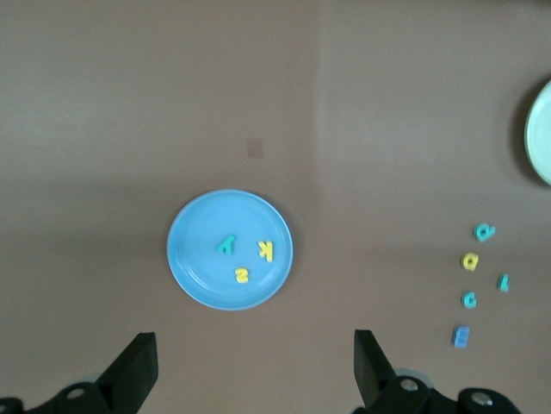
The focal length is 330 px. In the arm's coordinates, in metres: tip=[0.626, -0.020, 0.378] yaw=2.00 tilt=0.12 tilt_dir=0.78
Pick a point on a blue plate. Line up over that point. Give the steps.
Blue plate: pixel (230, 250)
Going straight down, the gripper lands at: (261, 203)
Gap right in the picture ≈ -0.053 m
Gap up in the picture ≈ -0.078 m
Picture right, in the arm's axes = (cos(yaw), sin(yaw)) = (cos(2.00), sin(2.00)) = (-0.416, 0.909)
Picture up, in the arm's axes = (-sin(yaw), cos(yaw)) = (-0.909, -0.416)
Move = gap right × picture right + gap up × picture up = -0.053 × (-0.416, 0.909) + (-0.078) × (-0.909, -0.416) = (0.093, -0.016) m
Goal = tip + move = (0.626, -0.020) + (0.093, -0.016) = (0.719, -0.036) m
Length of the move = √(0.093² + (-0.016)²) = 0.094 m
Lined up before moving (within 0.02 m)? 0.094 ≥ 0.02, so no
